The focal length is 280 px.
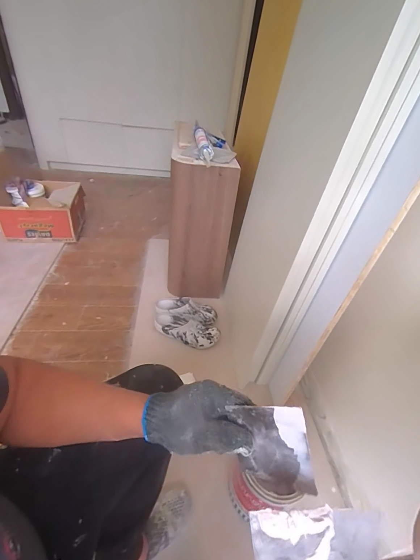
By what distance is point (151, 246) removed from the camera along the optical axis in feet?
5.574

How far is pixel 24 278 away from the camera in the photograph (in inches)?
56.06

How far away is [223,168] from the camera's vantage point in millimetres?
988

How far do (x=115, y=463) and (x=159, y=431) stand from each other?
156 millimetres

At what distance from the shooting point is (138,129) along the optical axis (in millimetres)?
2384

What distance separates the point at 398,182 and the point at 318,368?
0.651 metres

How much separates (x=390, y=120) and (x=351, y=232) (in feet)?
0.766

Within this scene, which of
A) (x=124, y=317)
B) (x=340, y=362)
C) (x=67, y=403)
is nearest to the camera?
(x=67, y=403)

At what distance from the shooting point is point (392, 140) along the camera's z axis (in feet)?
1.736

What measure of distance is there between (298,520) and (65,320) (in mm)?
1161

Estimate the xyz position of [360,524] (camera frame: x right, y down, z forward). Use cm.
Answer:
(14.4, 23.3, 26.6)

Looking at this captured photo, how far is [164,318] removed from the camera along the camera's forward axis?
119.5cm

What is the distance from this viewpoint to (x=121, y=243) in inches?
69.25

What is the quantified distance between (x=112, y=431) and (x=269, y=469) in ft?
0.661

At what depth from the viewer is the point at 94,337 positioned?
114.4 cm

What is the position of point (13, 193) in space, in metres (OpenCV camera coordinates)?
(-1.129, -0.495, 1.609)

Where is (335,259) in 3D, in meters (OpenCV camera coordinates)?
(0.316, -0.050, 0.702)

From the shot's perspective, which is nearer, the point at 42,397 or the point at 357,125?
the point at 42,397

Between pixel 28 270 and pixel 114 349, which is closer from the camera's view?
pixel 114 349

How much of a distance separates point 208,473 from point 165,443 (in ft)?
1.971

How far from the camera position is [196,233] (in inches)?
45.81

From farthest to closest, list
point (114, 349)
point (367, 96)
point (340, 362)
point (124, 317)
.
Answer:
point (124, 317)
point (114, 349)
point (340, 362)
point (367, 96)

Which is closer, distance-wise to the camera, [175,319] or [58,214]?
[175,319]
